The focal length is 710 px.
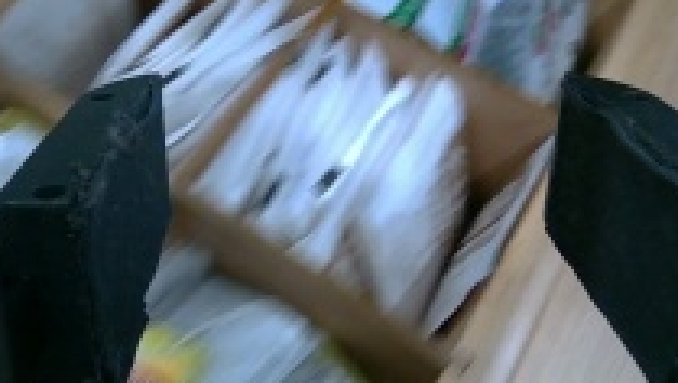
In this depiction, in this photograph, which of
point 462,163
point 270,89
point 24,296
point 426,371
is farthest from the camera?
point 462,163

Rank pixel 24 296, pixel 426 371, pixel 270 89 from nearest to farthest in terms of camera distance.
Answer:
pixel 24 296
pixel 426 371
pixel 270 89

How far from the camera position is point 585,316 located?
232mm

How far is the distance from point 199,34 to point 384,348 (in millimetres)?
94

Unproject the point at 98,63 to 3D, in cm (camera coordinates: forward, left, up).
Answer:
(20.5, 7.2, 3.8)

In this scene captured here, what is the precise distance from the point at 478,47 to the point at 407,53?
2.5cm

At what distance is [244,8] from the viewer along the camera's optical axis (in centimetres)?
18.6

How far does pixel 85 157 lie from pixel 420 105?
0.354ft

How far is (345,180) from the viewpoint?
0.16m

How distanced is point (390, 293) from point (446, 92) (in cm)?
5.3

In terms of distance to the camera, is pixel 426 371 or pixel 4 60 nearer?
pixel 426 371

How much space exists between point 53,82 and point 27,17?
2.3 cm

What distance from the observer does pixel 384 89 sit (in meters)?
0.18

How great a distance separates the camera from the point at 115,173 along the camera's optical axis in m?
0.08

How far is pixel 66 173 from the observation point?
3.13 inches

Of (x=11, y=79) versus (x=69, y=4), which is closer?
(x=11, y=79)

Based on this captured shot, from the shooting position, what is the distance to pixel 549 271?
0.504ft

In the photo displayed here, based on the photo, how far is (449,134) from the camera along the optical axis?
0.18 m

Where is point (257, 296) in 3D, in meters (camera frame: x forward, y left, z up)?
(0.153, 0.018, -0.023)

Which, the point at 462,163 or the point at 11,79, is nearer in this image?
the point at 11,79

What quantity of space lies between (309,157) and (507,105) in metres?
0.05

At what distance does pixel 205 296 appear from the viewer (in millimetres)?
158

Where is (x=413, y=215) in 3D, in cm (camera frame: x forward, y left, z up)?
(16.9, -1.7, -0.6)
